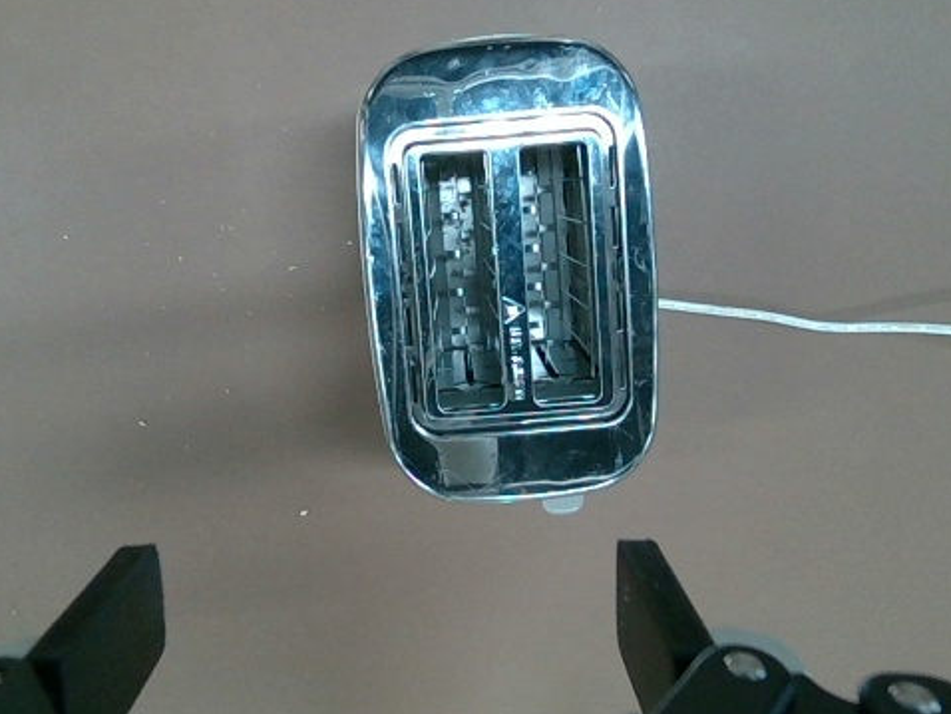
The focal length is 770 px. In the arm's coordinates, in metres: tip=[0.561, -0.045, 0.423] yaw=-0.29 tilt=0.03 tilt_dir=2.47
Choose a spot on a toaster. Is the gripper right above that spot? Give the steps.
Toaster: pixel (506, 295)
Where the gripper would land: (429, 337)
Gap right in the picture ≈ 0.041 m
Gap up in the picture ≈ 0.023 m
Picture right, in the arm's axes = (cos(yaw), sin(yaw)) = (cos(-0.29), sin(-0.29)) = (0.958, -0.286)
Picture up, in the arm's axes = (-sin(yaw), cos(yaw)) = (0.286, 0.958)
Move = gap right * picture right + gap up * picture up = 0.041 * (0.958, -0.286) + 0.023 * (0.286, 0.958) = (0.046, 0.010) m
Target = tip + move = (0.561, -0.045) + (0.046, 0.010) = (0.607, -0.035) m
Length of the move = sqrt(0.046^2 + 0.010^2) = 0.047 m
Lined up (within 0.02 m)? 0.047 >= 0.02, so no
